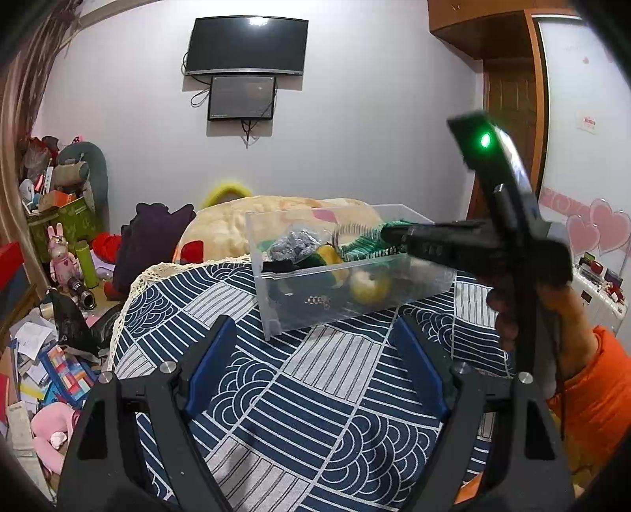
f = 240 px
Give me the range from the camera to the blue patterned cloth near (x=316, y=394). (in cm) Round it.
18 cm
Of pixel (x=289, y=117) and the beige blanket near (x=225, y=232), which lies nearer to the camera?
the beige blanket near (x=225, y=232)
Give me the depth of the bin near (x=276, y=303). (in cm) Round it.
21 cm
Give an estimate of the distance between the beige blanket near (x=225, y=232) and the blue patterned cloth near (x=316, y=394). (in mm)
580 mm
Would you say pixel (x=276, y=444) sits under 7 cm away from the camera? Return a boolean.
false
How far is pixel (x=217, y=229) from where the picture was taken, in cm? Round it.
67 cm
